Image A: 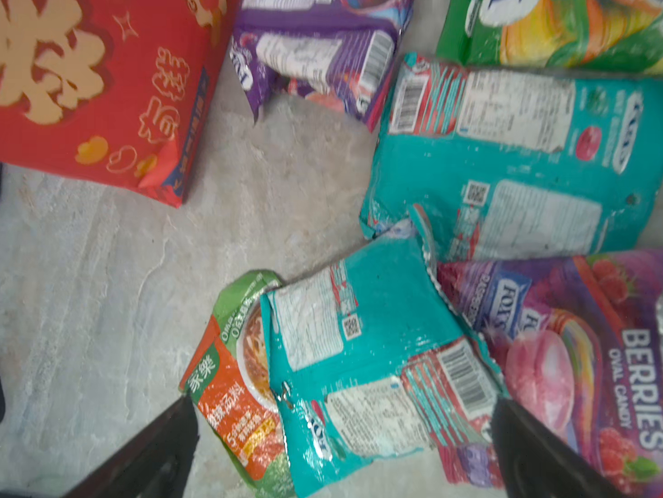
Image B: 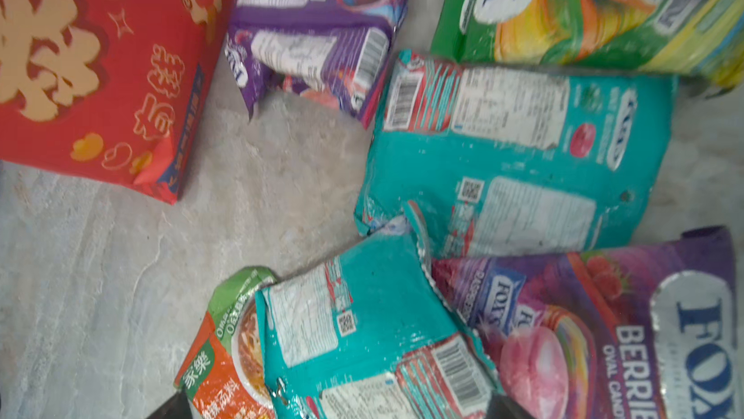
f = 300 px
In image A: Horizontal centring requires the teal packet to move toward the left.
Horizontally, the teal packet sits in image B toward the right.
